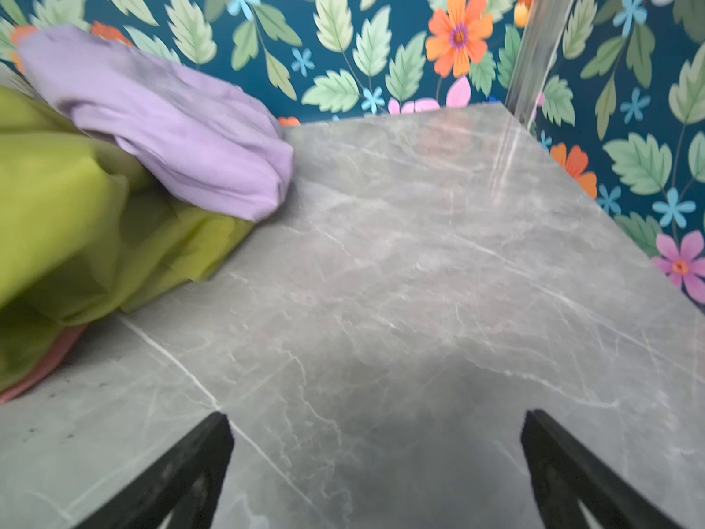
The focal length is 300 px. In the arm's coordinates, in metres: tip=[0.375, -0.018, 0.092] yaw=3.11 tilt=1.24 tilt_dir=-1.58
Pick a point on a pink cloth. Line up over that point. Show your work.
Pink cloth: at (63, 344)
Going straight down, the gripper lands at: (378, 476)
Offset right in the picture ≈ -0.192 m
Offset up in the picture ≈ 0.062 m
Picture right, in the arm's axes = (cos(yaw), sin(yaw)) = (cos(3.11), sin(3.11)) = (-1.000, 0.032)
Picture up, in the arm's axes = (-sin(yaw), cos(yaw)) = (-0.032, -1.000)
Move = offset right × picture right + offset up × picture up = -0.192 × (-1.000, 0.032) + 0.062 × (-0.032, -1.000) = (0.190, -0.068) m
Target = tip + move = (0.375, -0.018) + (0.190, -0.068) = (0.565, -0.086) m
Distance to move = √(0.190² + (-0.068)²) = 0.202 m
Lined up before the move (within 0.02 m)? 0.202 ≥ 0.02, so no
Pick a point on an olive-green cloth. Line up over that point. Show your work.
Olive-green cloth: at (63, 236)
Going straight down, the gripper lands at: (378, 476)
Offset right in the picture ≈ -0.130 m
Offset up in the picture ≈ 0.064 m
Picture right, in the arm's axes = (cos(yaw), sin(yaw)) = (cos(3.11), sin(3.11)) = (-1.000, 0.032)
Picture up, in the arm's axes = (-sin(yaw), cos(yaw)) = (-0.032, -1.000)
Move = offset right × picture right + offset up × picture up = -0.130 × (-1.000, 0.032) + 0.064 × (-0.032, -1.000) = (0.128, -0.068) m
Target = tip + move = (0.375, -0.018) + (0.128, -0.068) = (0.503, -0.086) m
Distance to move = √(0.128² + (-0.068)²) = 0.145 m
Lined up before the move (within 0.02 m)? 0.145 ≥ 0.02, so no
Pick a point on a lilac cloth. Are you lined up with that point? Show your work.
Lilac cloth: at (202, 133)
Going straight down, the gripper lands at: (378, 476)
Offset right in the picture ≈ -0.115 m
Offset up in the picture ≈ 0.167 m
Picture right, in the arm's axes = (cos(yaw), sin(yaw)) = (cos(3.11), sin(3.11)) = (-1.000, 0.032)
Picture up, in the arm's axes = (-sin(yaw), cos(yaw)) = (-0.032, -1.000)
Move = offset right × picture right + offset up × picture up = -0.115 × (-1.000, 0.032) + 0.167 × (-0.032, -1.000) = (0.110, -0.171) m
Target = tip + move = (0.375, -0.018) + (0.110, -0.171) = (0.485, -0.189) m
Distance to move = √(0.110² + (-0.171)²) = 0.203 m
Lined up (within 0.02 m)? 0.203 ≥ 0.02, so no
